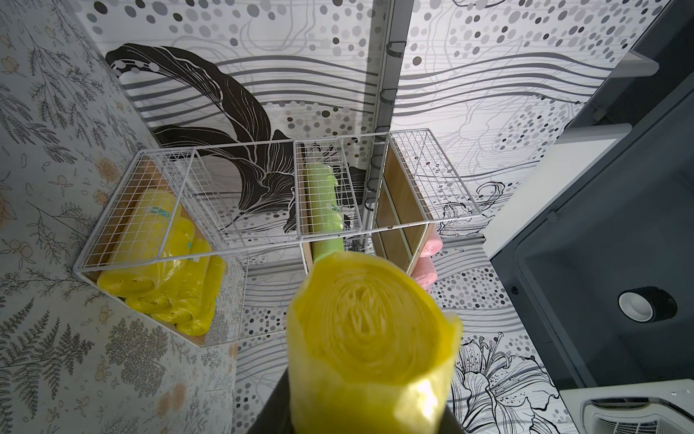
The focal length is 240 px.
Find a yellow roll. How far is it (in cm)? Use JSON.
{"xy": [391, 377], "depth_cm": 5.7}
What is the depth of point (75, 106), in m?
0.280
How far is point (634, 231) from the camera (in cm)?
194.8
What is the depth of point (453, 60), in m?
0.452
